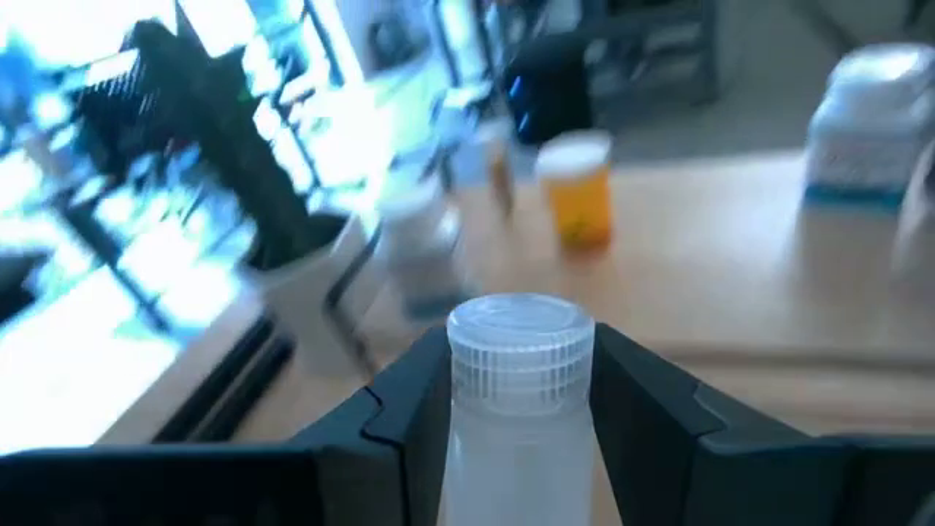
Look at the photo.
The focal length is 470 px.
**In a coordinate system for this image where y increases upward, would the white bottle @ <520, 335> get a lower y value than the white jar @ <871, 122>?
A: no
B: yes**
B

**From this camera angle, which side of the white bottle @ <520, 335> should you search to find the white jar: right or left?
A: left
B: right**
B

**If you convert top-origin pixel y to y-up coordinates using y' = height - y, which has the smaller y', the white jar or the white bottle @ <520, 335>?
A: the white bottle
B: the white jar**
A

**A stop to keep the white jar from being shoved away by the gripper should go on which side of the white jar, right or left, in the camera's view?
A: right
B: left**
A

